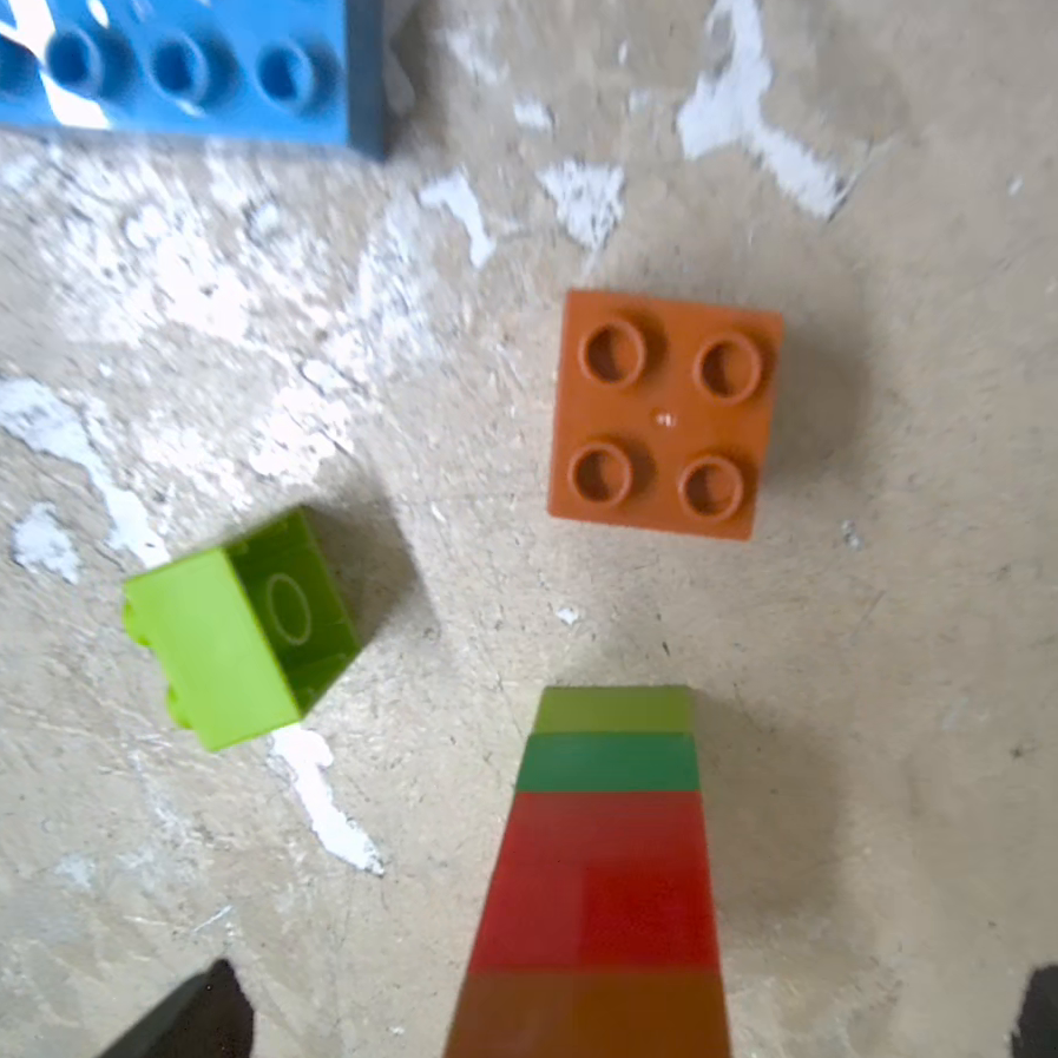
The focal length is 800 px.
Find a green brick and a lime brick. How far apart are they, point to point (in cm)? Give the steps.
Green brick: pixel (240, 613), depth ~ 13.4 cm
Lime brick: pixel (577, 707), depth ~ 16.0 cm
Difference across the image ~ 5.8 cm
Depth difference = 16.0 - 13.4 = 2.6 cm
Straight-line distance = sqrt(difference across the image**2 + depth difference**2) = sqrt(5.8**2 + 2.6**2) = 6.4 cm
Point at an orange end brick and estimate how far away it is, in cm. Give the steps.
Position in the image: (664, 368)
Edge pixels: (557, 402), (770, 428)
Apparent span = sqrt((770 - 557)**2 + (428 - 402)**2) = 215 px
Physical span ~ 3.1 cm
Distance from the camera = focal length * physical span / apparent span = 800 * 3.1 / 215 = 11.5 cm
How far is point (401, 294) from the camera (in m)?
0.15
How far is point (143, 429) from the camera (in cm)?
15.8
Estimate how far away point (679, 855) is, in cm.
11.7
